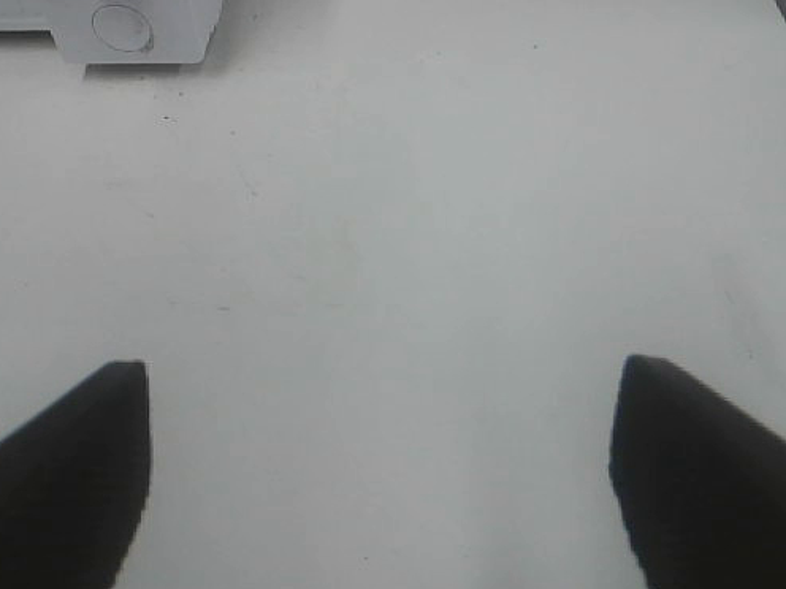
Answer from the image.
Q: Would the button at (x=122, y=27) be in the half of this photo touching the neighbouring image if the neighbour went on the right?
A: No
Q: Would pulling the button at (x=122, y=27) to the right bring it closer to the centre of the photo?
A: Yes
